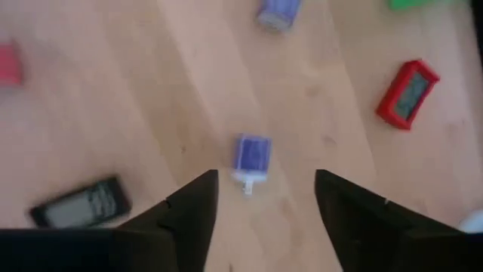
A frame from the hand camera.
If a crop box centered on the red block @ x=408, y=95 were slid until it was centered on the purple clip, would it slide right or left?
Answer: Left
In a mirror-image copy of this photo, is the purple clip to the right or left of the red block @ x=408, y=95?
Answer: Right
